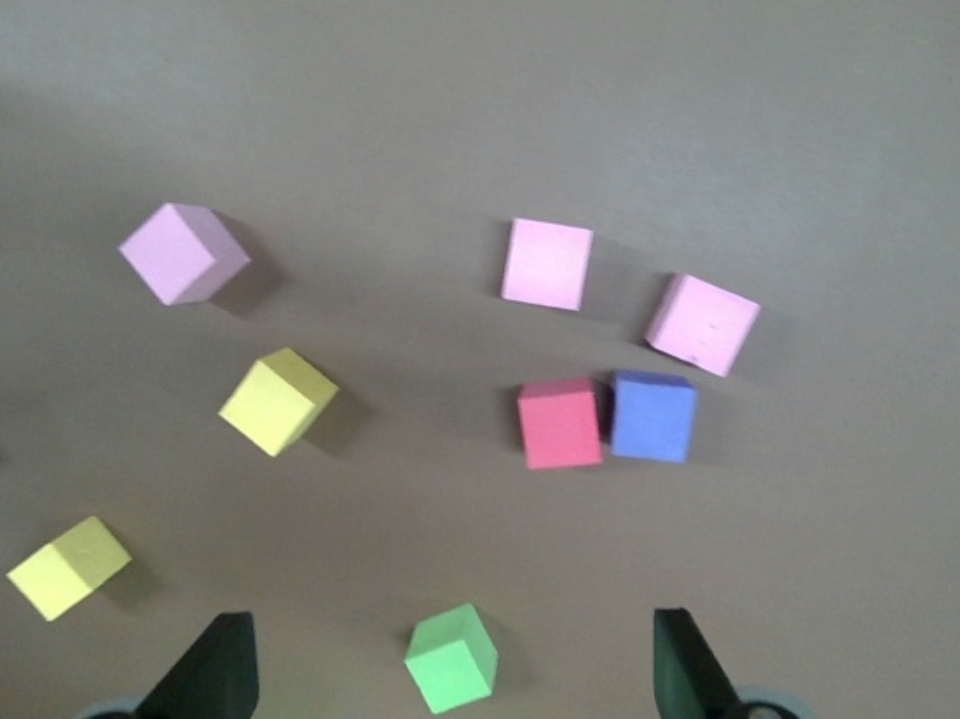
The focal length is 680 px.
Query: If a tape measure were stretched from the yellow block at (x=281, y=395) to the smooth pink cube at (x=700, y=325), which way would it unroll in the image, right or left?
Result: right
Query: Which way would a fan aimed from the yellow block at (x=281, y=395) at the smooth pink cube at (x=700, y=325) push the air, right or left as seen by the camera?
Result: right
